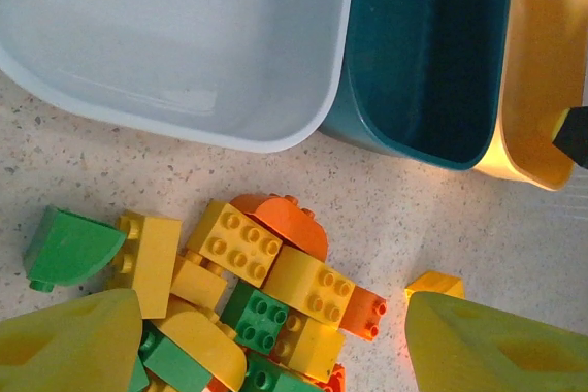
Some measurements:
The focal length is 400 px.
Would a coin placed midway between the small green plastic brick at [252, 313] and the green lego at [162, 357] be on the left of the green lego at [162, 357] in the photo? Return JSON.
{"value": "no"}
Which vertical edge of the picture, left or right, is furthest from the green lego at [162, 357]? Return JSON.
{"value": "right"}
